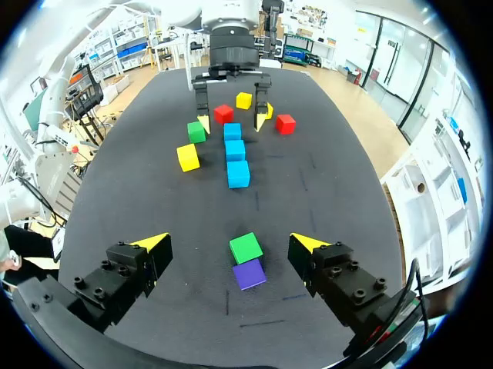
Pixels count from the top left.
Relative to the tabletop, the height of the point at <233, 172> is 2.9 cm.
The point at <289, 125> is 2.1 cm above the tabletop.
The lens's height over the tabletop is 21.8 cm.
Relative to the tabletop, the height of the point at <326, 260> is 14.7 cm.
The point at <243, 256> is 3.0 cm above the tabletop.
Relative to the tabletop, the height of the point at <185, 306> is 0.0 cm.
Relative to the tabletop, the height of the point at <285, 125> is 2.2 cm.
